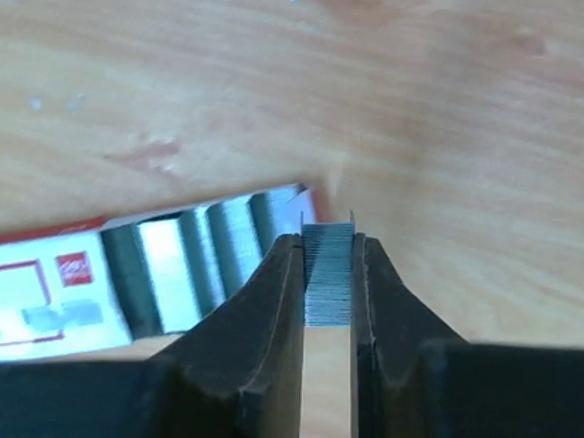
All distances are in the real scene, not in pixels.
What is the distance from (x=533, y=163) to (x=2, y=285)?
0.161m

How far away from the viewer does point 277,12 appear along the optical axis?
0.162 meters

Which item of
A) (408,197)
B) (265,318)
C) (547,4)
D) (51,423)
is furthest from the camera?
(408,197)

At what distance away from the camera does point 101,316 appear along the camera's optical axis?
0.616 ft

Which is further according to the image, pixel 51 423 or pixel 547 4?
pixel 547 4

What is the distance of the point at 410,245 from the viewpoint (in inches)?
7.09

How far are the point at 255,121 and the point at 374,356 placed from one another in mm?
108

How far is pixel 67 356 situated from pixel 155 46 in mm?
101

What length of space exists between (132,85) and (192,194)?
0.036 metres

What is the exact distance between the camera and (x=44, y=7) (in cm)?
17.0

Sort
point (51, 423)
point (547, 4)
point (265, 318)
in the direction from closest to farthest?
point (51, 423) → point (265, 318) → point (547, 4)

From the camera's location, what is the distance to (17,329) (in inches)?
7.63

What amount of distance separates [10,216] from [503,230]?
0.151 m

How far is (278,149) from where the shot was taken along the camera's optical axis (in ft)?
0.575

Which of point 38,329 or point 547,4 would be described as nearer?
point 547,4

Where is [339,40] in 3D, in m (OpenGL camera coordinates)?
(0.013, 0.049, -0.162)

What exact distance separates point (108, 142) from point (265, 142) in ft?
0.154

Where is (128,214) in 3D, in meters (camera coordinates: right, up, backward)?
(-0.050, 0.002, -0.189)

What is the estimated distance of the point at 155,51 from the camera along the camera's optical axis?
0.558 feet

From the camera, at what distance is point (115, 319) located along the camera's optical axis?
18.8 cm

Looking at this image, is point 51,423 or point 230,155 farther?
point 230,155

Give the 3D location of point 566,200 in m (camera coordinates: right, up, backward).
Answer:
(0.078, 0.005, -0.169)

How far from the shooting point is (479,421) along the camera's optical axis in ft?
0.105
